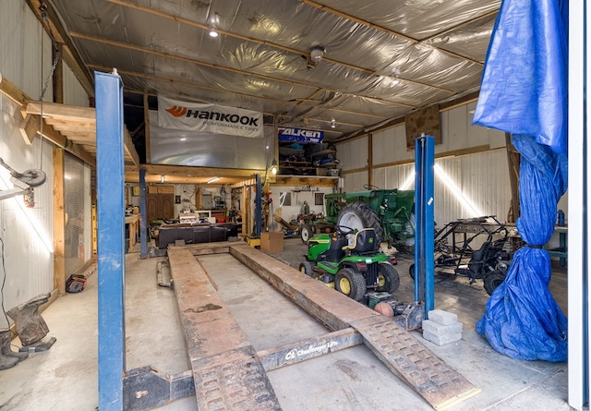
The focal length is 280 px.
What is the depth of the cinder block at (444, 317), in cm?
299.0
